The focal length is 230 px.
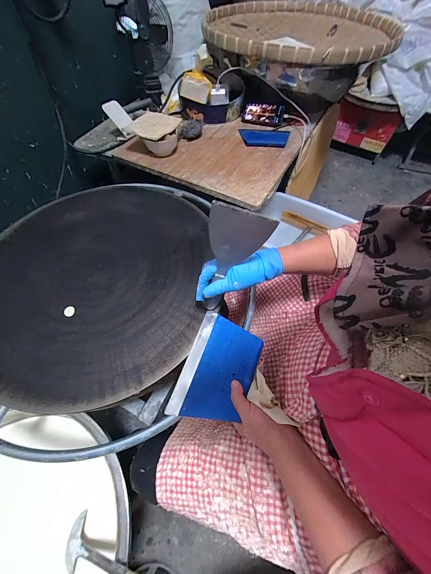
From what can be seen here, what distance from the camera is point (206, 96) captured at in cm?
85.8

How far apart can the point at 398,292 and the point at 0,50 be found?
1.167m

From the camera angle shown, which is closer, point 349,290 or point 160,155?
point 349,290

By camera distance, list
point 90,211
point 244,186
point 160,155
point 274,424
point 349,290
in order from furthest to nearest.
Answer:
point 160,155
point 244,186
point 90,211
point 274,424
point 349,290

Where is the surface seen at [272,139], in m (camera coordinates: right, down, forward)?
(0.210, -0.545, 0.841)

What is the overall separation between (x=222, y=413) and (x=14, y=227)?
690 mm

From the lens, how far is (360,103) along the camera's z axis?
4.583 feet

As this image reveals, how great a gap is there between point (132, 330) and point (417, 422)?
427 mm

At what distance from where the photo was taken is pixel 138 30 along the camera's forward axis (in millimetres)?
927

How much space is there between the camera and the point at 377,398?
139 millimetres

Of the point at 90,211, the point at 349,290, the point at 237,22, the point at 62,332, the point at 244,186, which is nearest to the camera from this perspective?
the point at 349,290

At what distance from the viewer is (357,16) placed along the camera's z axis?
0.932 metres

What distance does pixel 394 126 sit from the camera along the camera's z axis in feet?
4.705

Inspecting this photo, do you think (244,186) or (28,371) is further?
(244,186)

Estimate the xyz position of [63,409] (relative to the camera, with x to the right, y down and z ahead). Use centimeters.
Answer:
(-25.0, 20.2, 37.7)

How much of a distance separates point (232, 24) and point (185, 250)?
1.142 m

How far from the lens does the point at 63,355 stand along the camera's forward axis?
426 millimetres

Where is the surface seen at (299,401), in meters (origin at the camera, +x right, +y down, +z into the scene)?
(0.125, 0.170, 0.339)

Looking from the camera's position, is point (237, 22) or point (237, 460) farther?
point (237, 22)

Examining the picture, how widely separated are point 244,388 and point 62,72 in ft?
4.204

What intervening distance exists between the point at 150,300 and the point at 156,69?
3.658 ft

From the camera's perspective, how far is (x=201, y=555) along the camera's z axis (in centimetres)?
68.3

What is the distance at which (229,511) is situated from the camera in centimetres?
35.7
